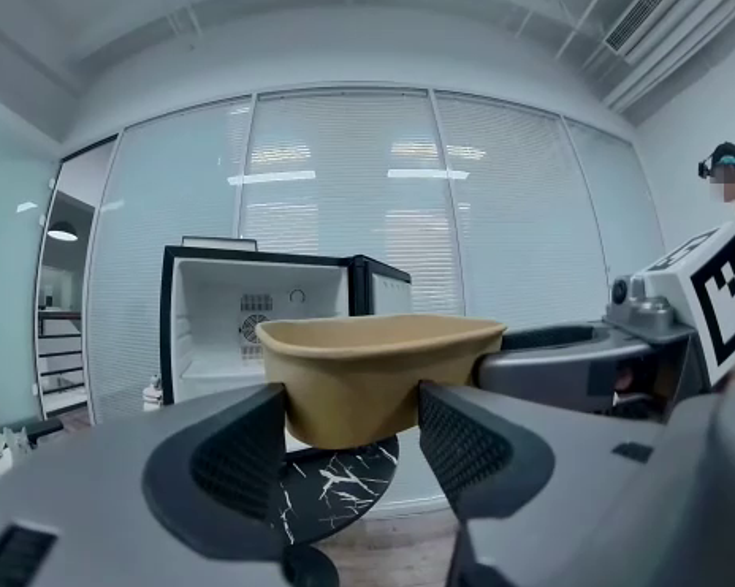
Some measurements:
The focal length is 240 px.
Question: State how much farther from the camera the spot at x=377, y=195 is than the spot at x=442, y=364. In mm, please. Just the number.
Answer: 990

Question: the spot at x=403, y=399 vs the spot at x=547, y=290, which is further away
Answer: spot at x=547, y=290

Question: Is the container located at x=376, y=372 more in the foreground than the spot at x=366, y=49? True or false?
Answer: True

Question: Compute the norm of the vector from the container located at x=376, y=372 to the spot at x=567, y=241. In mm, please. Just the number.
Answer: 1621

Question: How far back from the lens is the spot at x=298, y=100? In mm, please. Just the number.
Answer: 1110

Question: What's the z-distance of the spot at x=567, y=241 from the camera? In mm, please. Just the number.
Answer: 1164

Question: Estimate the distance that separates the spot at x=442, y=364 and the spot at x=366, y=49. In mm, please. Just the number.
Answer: 1958

